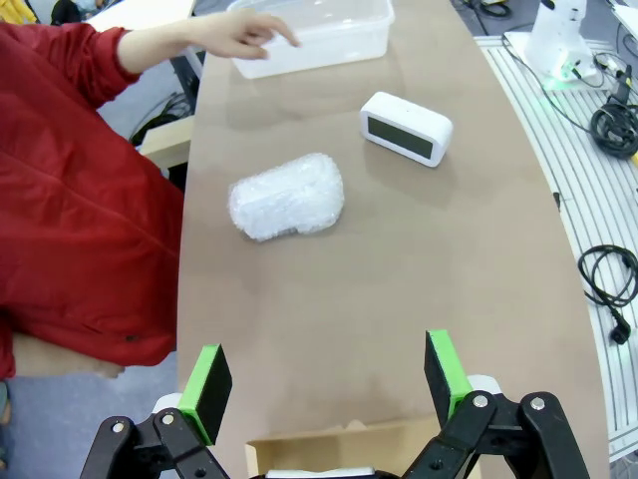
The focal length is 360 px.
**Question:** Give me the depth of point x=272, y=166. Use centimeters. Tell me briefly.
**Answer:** Point x=272, y=166 appears at a camera distance of 58.3 cm.

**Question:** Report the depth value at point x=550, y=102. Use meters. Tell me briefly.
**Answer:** Along the camera's viewing axis, point x=550, y=102 is 0.679 m out.

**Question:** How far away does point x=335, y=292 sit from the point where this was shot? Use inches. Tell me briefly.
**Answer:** The camera is separated from point x=335, y=292 by 19.2 in.

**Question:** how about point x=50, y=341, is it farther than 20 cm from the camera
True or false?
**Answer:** true

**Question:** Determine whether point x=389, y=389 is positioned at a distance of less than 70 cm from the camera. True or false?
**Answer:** true

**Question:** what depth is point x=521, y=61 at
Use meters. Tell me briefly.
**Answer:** The range from the camera to point x=521, y=61 is 0.761 m.

